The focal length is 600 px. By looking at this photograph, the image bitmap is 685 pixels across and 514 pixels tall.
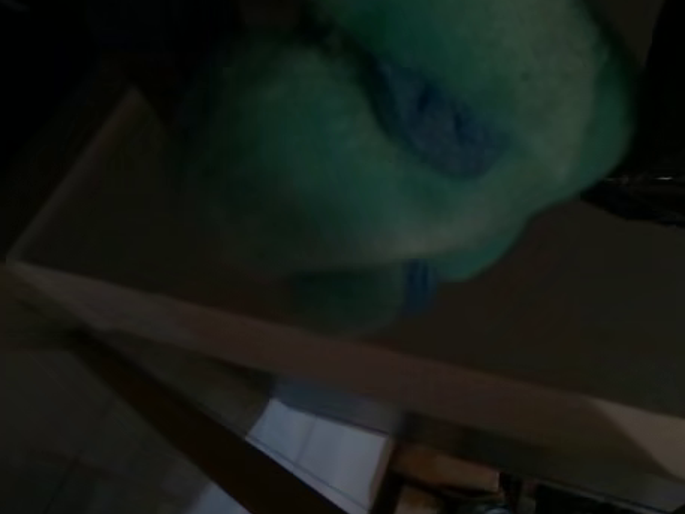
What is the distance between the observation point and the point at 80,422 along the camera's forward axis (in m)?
0.901

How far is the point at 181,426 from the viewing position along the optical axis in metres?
0.635

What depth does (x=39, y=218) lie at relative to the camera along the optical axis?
0.652m

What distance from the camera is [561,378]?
0.374 meters

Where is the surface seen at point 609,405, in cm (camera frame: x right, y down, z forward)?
(16.8, 9.4, 36.2)

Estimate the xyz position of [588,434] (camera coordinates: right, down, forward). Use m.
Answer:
(0.182, 0.131, 0.426)

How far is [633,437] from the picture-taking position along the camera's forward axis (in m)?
0.395

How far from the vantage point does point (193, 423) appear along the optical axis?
633 millimetres

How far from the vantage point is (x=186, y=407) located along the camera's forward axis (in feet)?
2.159

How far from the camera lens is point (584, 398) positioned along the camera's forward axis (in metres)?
0.366

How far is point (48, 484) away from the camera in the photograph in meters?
0.892

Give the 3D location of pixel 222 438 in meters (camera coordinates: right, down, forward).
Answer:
(-0.120, 0.182, 0.610)
